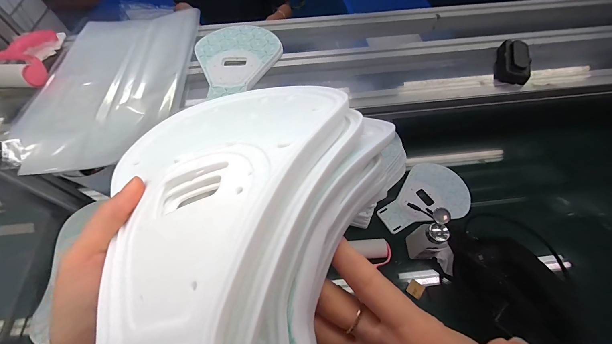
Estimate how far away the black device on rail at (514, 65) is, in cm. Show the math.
Endpoints: (512, 39), (512, 84)
Real size ≈ 8.8 cm
Apparent size = 84 − 39 = 45 px
Focal length ≈ 260 px
Distance from the camera = focal length × real size / apparent size = 260 × 8.8 / 45 = 50.8 cm
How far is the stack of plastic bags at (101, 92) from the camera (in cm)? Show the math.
Endpoints: (5, 159), (199, 11)
Real size ≈ 48.2 cm
Apparent size = √((199 − 5)² + (159 − 11)²) = 244 px
Distance from the camera = focal length × real size / apparent size = 260 × 48.2 / 244 = 51.4 cm
